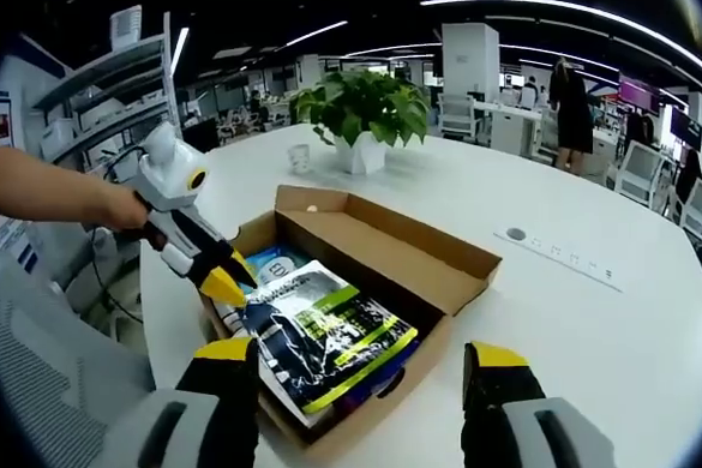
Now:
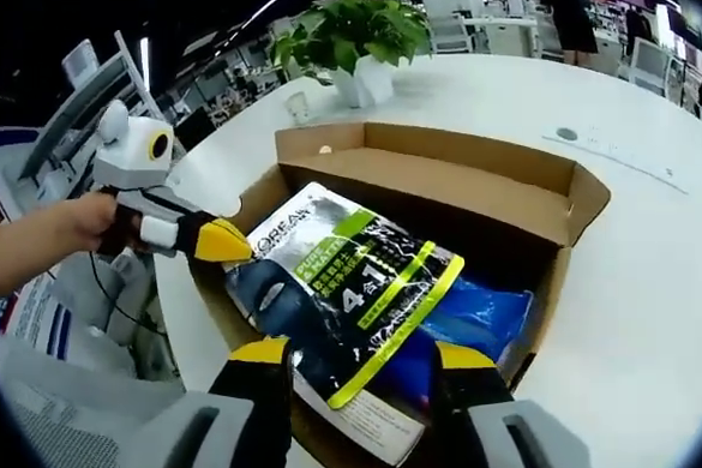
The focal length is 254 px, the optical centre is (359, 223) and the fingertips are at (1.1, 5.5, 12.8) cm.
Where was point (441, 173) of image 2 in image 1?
[393, 249]
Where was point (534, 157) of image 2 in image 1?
[468, 251]
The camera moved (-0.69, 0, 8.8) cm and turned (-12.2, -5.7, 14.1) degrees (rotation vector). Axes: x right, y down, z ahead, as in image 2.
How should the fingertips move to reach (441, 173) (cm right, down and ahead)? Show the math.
In image 1: (393, 249)
Lens distortion: too large to triangulate
Estimated depth ≈ 25.0 cm
Right of the camera ≈ 8.4 cm
Down from the camera ≈ -5.2 cm
From the fingertips = (right, down, depth) − fingertips = (8.4, -5.2, 25.0) − (1.1, 5.5, 12.8) = (7.3, -10.7, 12.2) cm
If I closed now, would that point be between the fingertips? no
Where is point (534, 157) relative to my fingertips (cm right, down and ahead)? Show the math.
In image 1: (468, 251)
Lens distortion: too large to triangulate
Estimated depth ≈ 21.8 cm
Right of the camera ≈ 18.7 cm
Down from the camera ≈ -7.0 cm
From the fingertips = (right, down, depth) − fingertips = (18.7, -7.0, 21.8) − (1.1, 5.5, 12.8) = (17.6, -12.5, 9.0) cm
If I closed now, would that point be between the fingertips? no
